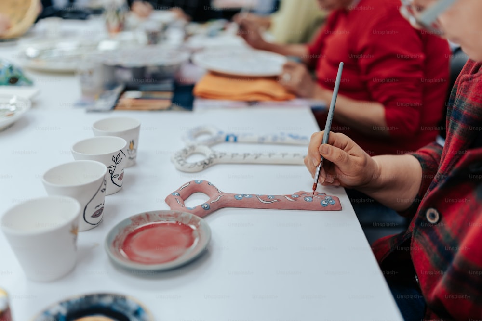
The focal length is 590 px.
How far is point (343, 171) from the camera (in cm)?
91.7
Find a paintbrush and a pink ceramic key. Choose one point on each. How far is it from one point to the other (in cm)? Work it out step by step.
Paintbrush: at (328, 122), depth ≈ 88.1 cm
Pink ceramic key: at (247, 199), depth ≈ 86.6 cm
Offset across the image ≈ 16.6 cm
Depth offset = 88.1 − 86.6 = 1.5 cm
Distance = √(offset across the image² + depth offset²) = √(16.6² + 1.5²) = 16.7 cm
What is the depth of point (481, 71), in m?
0.845
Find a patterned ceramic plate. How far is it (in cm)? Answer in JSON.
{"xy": [157, 240], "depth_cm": 77.7}
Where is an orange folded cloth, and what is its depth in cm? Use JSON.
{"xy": [241, 88], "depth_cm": 135.2}
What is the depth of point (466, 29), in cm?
73.7
